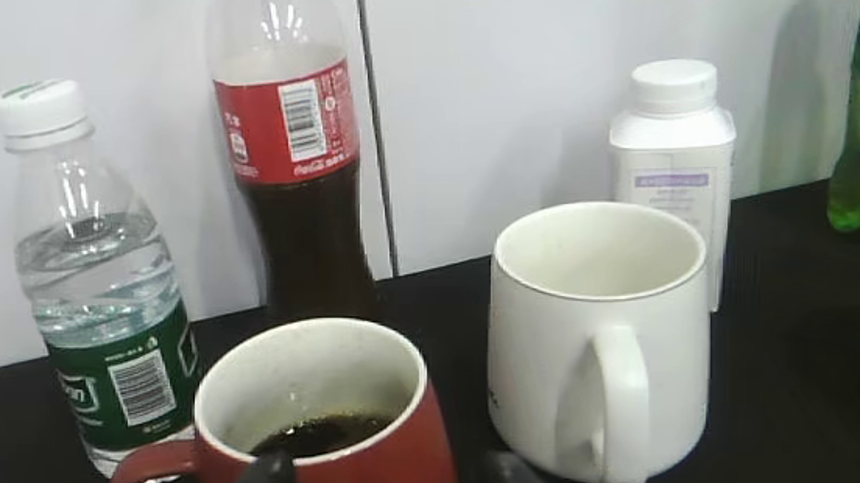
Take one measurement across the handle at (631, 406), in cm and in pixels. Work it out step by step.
True span: about 1.4 cm
Edge pixels: (604, 407), (648, 406)
Span in the image = sqrt((648 - 604)^2 + (407 - 406)^2) = 44 px
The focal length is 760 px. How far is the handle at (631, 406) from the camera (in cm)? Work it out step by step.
Depth = focal length * true span / span in the image = 760 * 1.4 / 44 = 24.2 cm
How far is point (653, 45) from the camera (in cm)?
45.3
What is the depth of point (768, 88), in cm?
48.3
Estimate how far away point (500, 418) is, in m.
0.32
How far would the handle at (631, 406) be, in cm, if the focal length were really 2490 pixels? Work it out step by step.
Depth = focal length * true span / span in the image = 2490 * 1.4 / 44 = 79.2 cm
